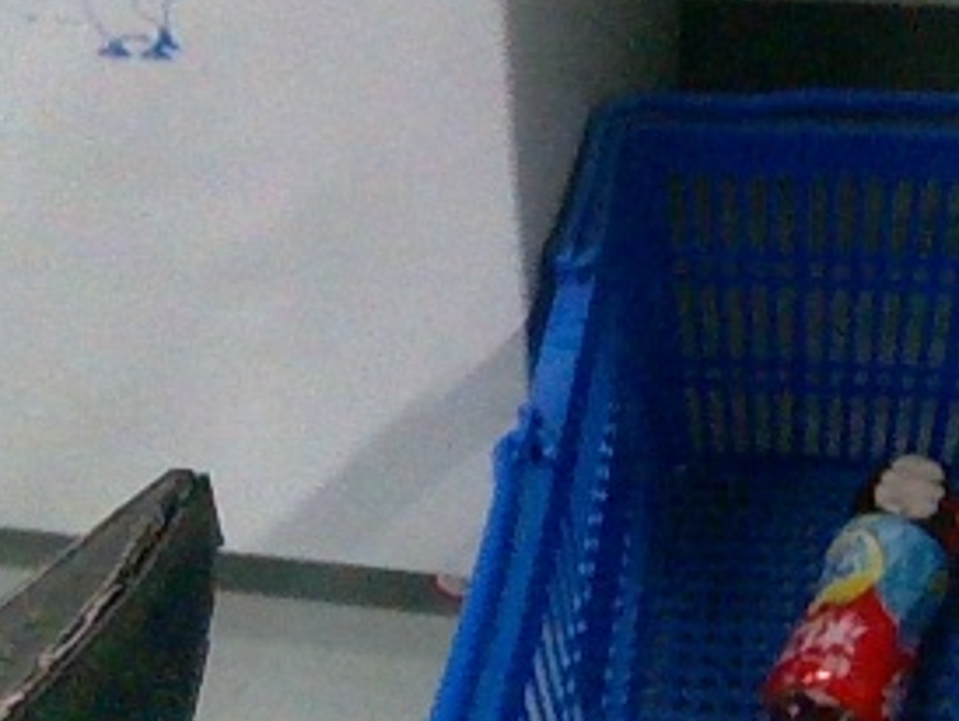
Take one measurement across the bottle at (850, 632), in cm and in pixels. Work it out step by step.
Physical size ≈ 5.8 cm
Opposite edges: (804, 616), (916, 656)
Apparent size = √((916 - 804)² + (656 - 616)²) = 119 px
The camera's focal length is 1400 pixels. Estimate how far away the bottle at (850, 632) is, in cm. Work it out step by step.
Depth = focal length · physical size / apparent size = 1400 · 5.8 / 119 = 68.2 cm
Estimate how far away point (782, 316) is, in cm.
80.1
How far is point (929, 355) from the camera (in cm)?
80.9
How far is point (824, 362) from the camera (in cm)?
81.4
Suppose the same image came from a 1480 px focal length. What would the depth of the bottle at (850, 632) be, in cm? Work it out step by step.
Depth = focal length · physical size / apparent size = 1480 · 5.8 / 119 = 72.1 cm
